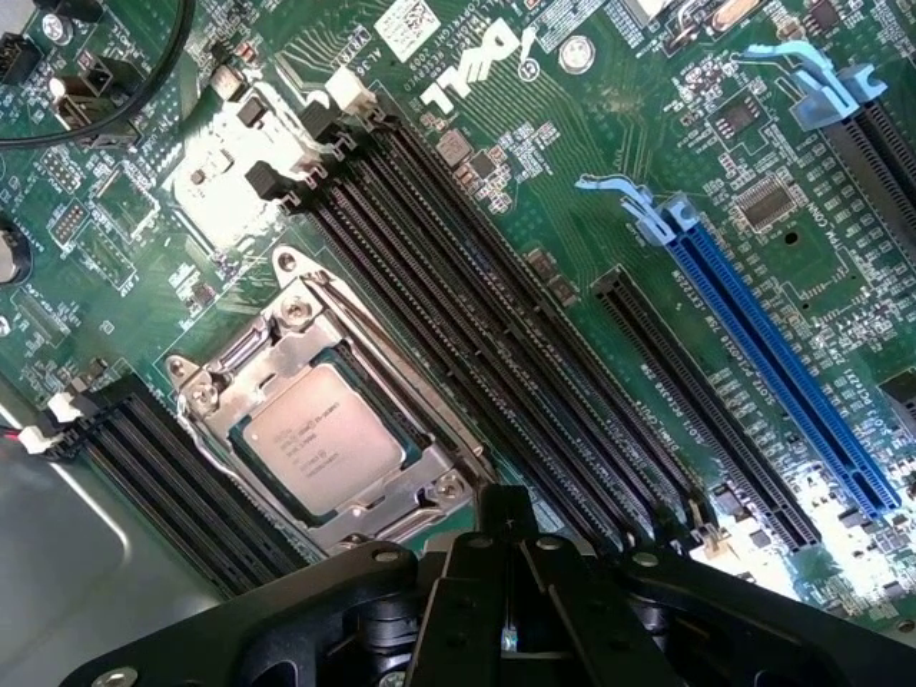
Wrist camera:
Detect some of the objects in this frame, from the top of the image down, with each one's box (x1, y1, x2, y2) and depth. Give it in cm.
- green motherboard: [0, 0, 916, 633]; 17.6 cm
- black PCIe slot: [824, 102, 916, 263]; 11.7 cm
- black PCIe slot: [379, 126, 706, 510]; 14.8 cm
- black PCIe slot: [355, 157, 673, 530]; 14.7 cm
- blue PCIe slot: [580, 177, 900, 518]; 12.8 cm
- black PCIe slot: [329, 182, 644, 540]; 15.5 cm
- black PCIe slot: [311, 208, 623, 551]; 16.0 cm
- silver CPU processor: [166, 246, 494, 557]; 17.0 cm
- black PCIe slot: [594, 269, 822, 551]; 14.2 cm
- black RAM slot: [53, 376, 308, 597]; 19.4 cm

